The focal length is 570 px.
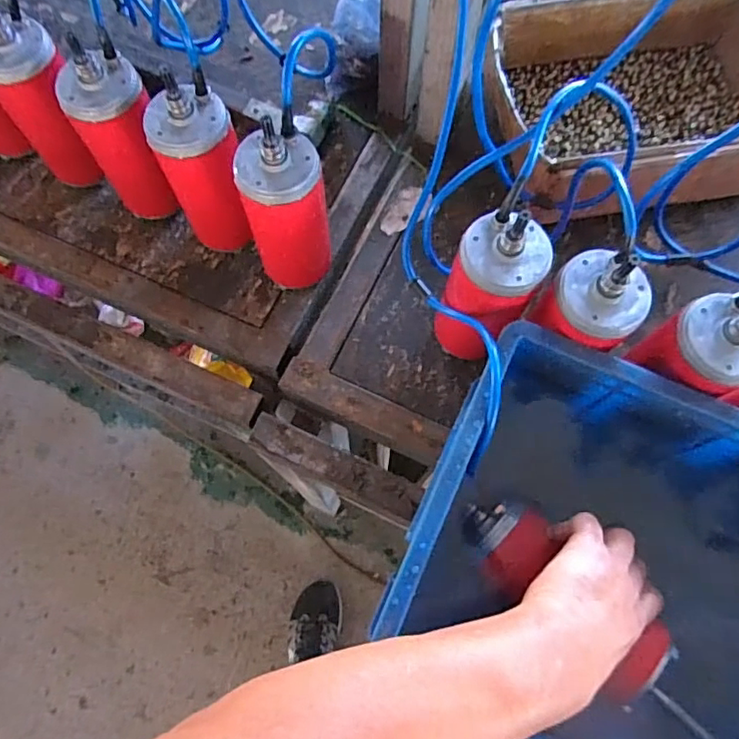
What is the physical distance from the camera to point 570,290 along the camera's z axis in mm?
450

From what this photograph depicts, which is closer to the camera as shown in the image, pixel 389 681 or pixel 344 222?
pixel 389 681

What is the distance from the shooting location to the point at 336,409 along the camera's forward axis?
1.940 feet

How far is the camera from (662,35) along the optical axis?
2.373 ft

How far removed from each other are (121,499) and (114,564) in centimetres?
14.4

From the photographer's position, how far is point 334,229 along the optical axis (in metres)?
0.653

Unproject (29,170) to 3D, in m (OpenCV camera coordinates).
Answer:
(-0.407, -0.238, 0.680)

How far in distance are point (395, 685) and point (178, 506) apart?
3.786 feet

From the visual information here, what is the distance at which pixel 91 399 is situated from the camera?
1.375 metres

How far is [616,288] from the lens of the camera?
434 millimetres

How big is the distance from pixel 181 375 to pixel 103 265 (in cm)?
16.6

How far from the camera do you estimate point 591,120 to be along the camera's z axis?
69.4 centimetres

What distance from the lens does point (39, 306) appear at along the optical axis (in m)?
0.624

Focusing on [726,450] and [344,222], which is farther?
[344,222]

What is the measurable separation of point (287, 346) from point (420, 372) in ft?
0.485

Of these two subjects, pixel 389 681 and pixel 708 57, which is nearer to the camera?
pixel 389 681

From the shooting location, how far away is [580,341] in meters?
0.469

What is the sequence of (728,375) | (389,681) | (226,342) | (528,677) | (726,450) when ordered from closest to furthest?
(389,681) < (528,677) < (728,375) < (726,450) < (226,342)

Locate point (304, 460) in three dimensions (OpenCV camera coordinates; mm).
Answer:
(-67, 94, 584)

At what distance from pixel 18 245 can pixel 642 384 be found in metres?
0.672

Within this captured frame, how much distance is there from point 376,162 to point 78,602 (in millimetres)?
1167

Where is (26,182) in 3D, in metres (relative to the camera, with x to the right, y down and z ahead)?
(-0.409, -0.223, 0.676)

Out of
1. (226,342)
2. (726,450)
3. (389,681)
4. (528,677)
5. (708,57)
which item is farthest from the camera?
(708,57)
